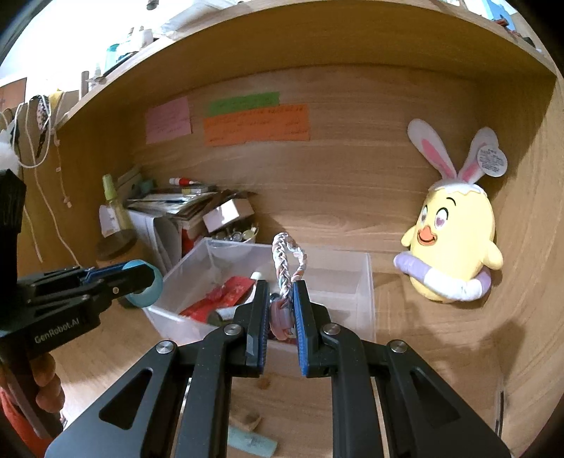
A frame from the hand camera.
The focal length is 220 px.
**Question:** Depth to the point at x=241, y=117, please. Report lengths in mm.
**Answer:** Roughly 355 millimeters

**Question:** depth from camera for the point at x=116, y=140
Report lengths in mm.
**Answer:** Roughly 405 millimeters

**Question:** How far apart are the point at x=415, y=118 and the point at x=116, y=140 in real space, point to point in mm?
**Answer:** Roughly 657 millimeters

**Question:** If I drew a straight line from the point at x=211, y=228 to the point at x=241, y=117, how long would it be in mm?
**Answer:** Roughly 213 millimeters

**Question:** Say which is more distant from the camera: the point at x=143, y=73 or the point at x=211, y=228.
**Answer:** The point at x=211, y=228

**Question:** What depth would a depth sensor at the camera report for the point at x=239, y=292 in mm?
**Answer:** Roughly 305 millimeters

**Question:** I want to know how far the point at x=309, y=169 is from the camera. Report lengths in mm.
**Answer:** Roughly 371 millimeters

